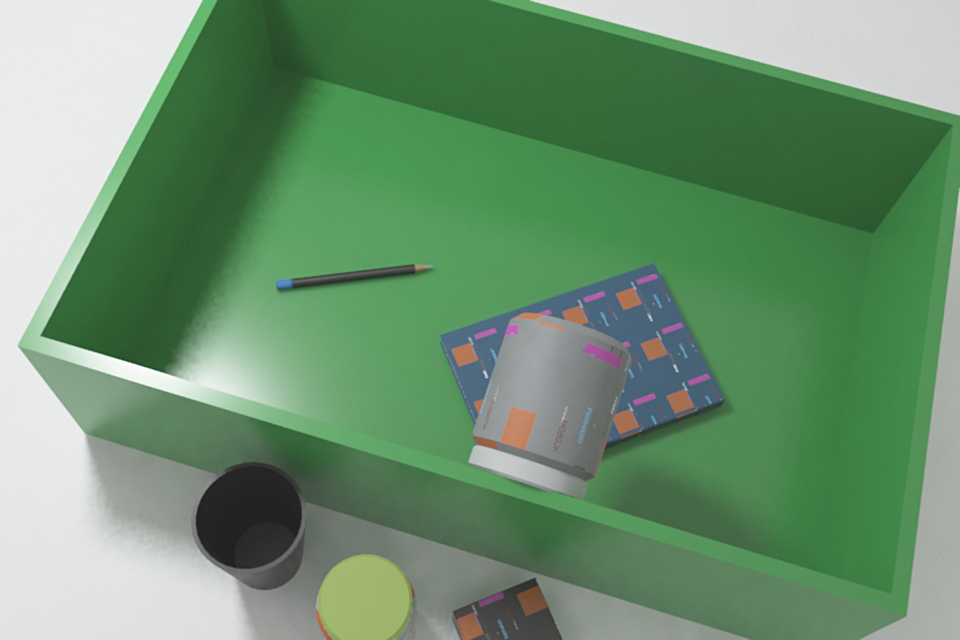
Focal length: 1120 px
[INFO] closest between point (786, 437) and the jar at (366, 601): the jar at (366, 601)
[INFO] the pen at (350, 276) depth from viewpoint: 959 mm
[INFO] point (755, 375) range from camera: 947 mm
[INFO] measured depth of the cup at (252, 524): 865 mm
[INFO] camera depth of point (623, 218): 1008 mm
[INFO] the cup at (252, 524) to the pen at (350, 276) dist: 227 mm
